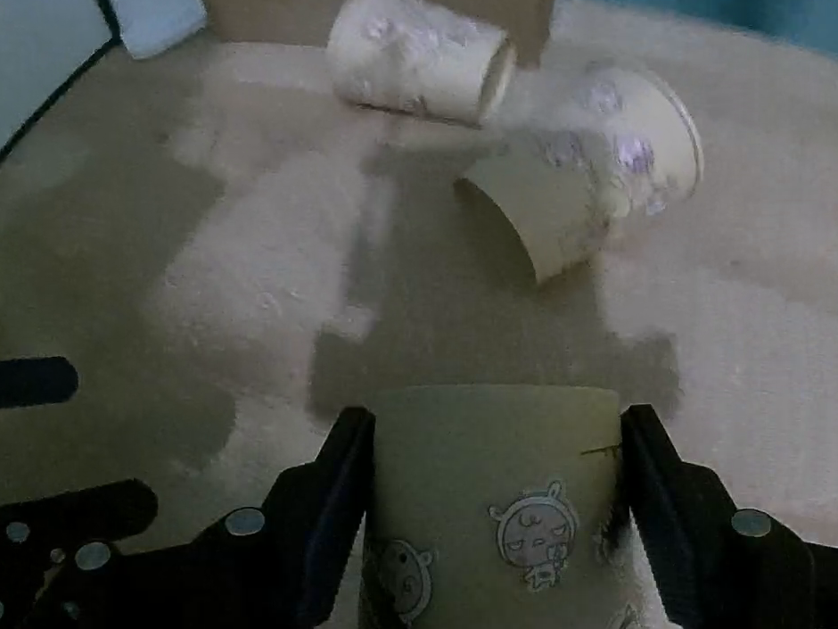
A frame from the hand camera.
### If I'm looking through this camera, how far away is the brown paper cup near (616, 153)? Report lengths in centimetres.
19

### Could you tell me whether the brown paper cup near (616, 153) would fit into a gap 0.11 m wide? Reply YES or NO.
YES

